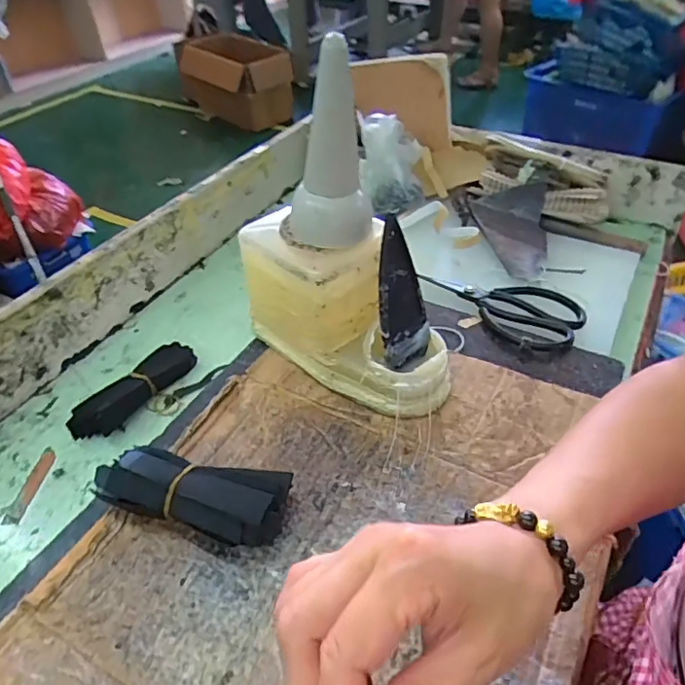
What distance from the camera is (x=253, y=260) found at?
1.639 feet

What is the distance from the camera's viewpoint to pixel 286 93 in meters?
2.680

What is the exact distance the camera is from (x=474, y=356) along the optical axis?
1.764 ft

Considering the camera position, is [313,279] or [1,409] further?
[1,409]

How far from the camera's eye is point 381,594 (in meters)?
0.196

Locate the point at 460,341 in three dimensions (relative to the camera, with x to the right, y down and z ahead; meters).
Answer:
(0.117, -0.001, 0.556)

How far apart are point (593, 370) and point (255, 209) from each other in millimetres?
504

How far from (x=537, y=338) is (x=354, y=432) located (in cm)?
21.3

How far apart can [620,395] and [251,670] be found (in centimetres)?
28.1

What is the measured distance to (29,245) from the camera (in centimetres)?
157.2

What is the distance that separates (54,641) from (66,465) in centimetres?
17.3

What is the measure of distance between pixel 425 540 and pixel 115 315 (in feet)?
1.716

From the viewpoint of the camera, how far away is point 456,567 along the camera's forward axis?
20.1 centimetres

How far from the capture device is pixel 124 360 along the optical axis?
23.46 inches

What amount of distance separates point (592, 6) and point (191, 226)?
2.091 metres

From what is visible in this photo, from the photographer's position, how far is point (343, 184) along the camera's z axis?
1.622 feet

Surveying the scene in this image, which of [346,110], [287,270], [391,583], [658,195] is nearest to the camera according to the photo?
[391,583]

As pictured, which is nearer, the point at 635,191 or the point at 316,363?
the point at 316,363

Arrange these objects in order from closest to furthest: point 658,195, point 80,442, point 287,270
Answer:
point 287,270
point 80,442
point 658,195

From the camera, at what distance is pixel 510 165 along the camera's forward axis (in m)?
0.738

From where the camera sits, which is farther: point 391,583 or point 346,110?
point 346,110

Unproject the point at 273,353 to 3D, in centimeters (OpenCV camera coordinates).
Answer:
(-6.7, 1.1, 55.0)

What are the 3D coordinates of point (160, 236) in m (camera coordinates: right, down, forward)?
(-0.211, -0.122, 0.648)
